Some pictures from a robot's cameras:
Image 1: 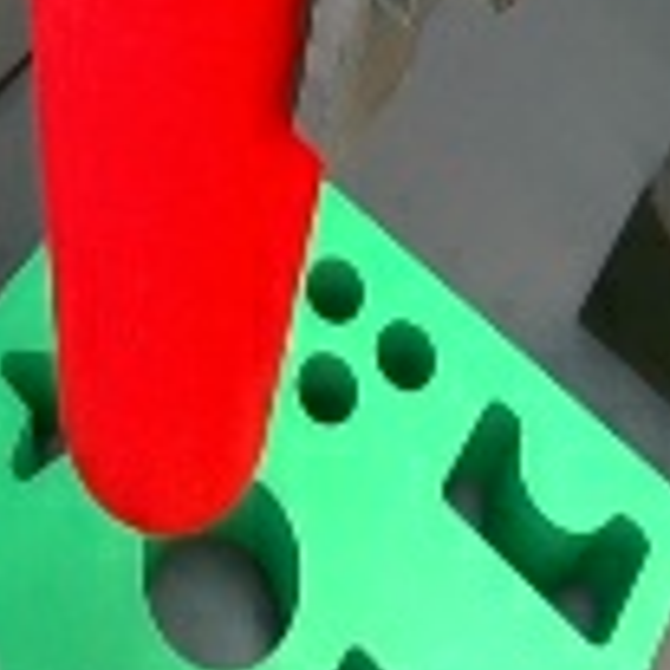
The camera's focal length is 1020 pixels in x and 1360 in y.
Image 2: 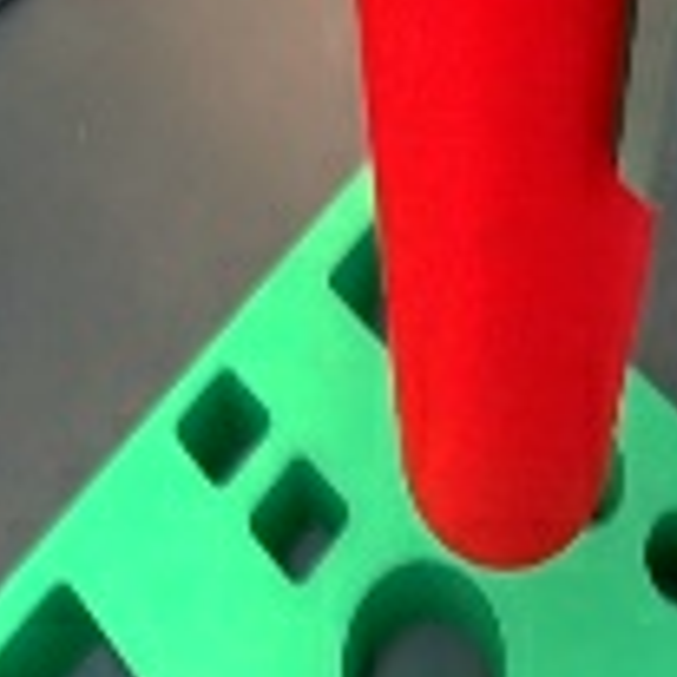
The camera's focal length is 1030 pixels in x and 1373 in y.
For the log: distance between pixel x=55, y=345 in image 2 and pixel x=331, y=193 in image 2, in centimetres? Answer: 13.0 cm
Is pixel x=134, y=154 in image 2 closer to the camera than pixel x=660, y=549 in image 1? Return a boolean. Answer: false
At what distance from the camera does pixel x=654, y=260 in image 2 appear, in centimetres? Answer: 44.5 cm
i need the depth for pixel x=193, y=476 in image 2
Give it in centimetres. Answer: 37.2 cm
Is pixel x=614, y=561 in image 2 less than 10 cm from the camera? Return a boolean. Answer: false
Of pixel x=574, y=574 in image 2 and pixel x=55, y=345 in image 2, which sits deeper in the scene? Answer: pixel x=55, y=345 in image 2
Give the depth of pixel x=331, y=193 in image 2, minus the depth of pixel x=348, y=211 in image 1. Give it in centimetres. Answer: 6.3 cm
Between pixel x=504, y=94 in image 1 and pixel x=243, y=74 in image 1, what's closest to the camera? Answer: pixel x=243, y=74 in image 1
